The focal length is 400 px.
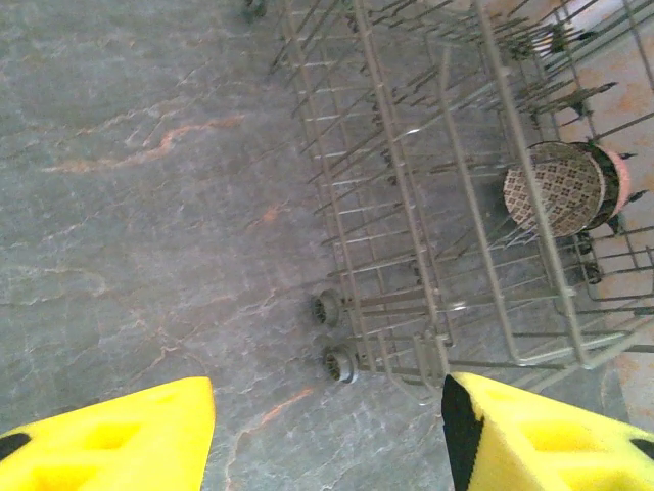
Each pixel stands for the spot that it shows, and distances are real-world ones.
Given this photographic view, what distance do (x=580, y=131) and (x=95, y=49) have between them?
27.70 inches

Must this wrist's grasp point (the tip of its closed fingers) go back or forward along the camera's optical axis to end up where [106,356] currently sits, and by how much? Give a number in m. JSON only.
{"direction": "forward", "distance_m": 0.206}

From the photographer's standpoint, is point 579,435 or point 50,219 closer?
point 579,435

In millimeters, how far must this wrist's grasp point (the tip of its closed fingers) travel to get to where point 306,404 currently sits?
293

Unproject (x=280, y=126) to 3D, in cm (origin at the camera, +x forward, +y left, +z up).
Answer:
(42.0, 4.3, 12.6)

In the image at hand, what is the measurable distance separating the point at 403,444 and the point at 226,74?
41.4cm

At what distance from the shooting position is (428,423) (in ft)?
1.394

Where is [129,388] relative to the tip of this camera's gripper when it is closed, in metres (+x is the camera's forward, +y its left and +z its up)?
(0.208, 0.147, -0.072)

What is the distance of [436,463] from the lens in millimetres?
418

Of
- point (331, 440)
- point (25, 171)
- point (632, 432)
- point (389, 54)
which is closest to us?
point (632, 432)

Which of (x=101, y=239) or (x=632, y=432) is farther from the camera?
(x=101, y=239)

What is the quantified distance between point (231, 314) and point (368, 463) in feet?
0.639

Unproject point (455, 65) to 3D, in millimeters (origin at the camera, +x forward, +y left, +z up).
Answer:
(594, -198, 268)

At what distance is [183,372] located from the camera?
322 millimetres

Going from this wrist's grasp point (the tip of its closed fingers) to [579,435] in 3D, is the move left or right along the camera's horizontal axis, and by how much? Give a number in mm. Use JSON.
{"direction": "right", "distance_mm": 42}

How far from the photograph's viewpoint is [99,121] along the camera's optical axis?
33.4cm

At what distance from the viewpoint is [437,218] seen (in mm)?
502

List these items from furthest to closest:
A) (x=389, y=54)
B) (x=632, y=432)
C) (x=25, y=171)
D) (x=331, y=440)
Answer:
(x=389, y=54)
(x=331, y=440)
(x=25, y=171)
(x=632, y=432)

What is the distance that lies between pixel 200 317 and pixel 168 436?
0.279 m

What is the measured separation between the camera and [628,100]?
664 mm

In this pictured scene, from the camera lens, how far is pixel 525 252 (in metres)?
0.573

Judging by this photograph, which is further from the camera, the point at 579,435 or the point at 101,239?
the point at 101,239

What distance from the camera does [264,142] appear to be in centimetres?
40.6

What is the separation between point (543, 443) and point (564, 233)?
1.579 ft

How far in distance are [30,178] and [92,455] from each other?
315mm

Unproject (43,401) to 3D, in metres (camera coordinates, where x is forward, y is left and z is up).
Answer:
(0.275, 0.193, -0.107)

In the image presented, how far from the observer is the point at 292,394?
1.186 feet
